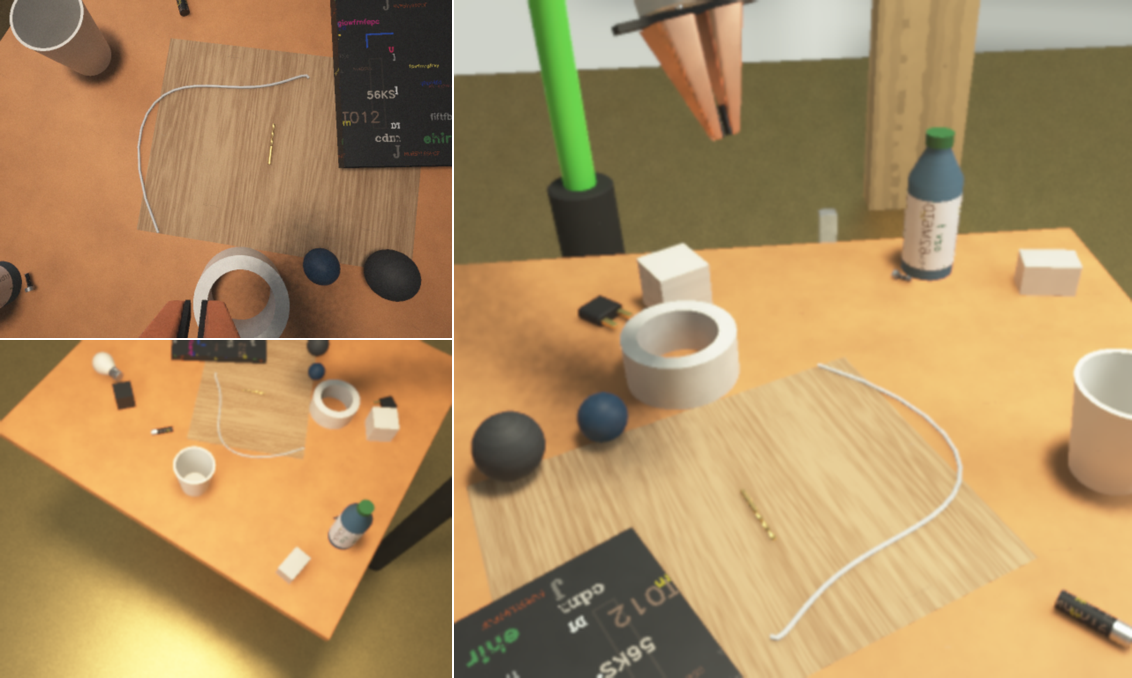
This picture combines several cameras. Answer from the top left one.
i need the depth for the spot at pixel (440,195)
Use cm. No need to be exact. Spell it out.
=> thirty-four centimetres
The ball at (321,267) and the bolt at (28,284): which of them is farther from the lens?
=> the bolt
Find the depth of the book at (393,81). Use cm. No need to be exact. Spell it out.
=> thirty-four centimetres
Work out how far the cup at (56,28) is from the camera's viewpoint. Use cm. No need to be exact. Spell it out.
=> thirty-five centimetres
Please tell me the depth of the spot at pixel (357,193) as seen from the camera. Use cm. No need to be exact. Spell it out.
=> thirty-five centimetres
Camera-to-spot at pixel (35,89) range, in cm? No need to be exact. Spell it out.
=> thirty-eight centimetres
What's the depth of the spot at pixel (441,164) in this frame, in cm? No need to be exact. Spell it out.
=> thirty-three centimetres
